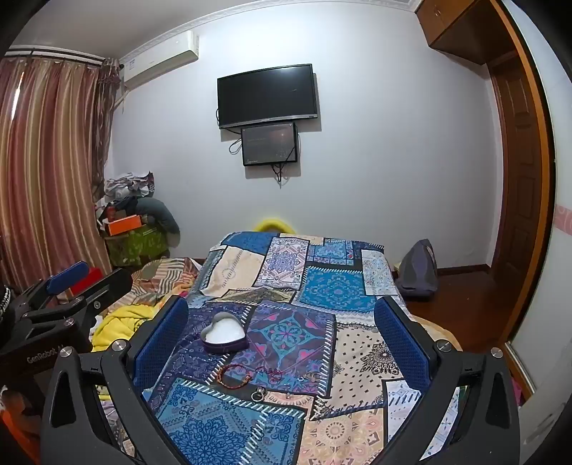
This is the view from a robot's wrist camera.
<question>Does the point at 327,355 or the point at 355,184 sit farther from the camera? Answer in a sentence.</question>
<answer>The point at 355,184 is further.</answer>
<question>Say whether the point at 282,98 is located less than 80cm from the camera that shot this.</question>
<answer>No.</answer>
<question>How long would a straight line from the point at 348,392 to the point at 327,355 be? Round it. Tell me briefly.</question>
<answer>Around 11cm, point to point.</answer>
<question>Which object lies further away from the lens, the point at 257,74 or the point at 348,392? Tell me briefly.</question>
<answer>The point at 257,74.</answer>
